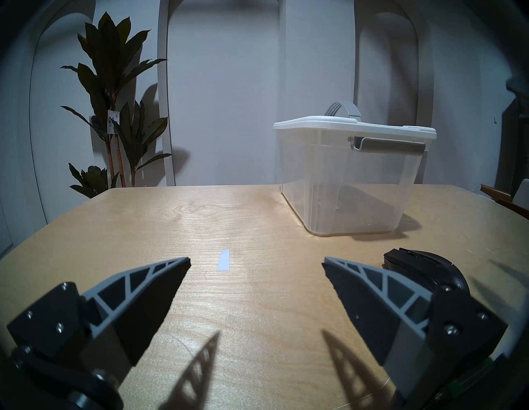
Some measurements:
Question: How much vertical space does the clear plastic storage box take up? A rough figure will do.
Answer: It stands 6 inches high.

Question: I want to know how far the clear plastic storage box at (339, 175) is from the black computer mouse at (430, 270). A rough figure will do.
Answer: Straight line: 6 inches.

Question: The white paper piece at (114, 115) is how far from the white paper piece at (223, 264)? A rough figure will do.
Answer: Looks like 47 inches.

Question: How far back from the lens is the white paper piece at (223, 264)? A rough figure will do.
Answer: 9 inches.

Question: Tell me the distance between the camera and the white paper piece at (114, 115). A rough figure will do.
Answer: 38 inches, roughly.

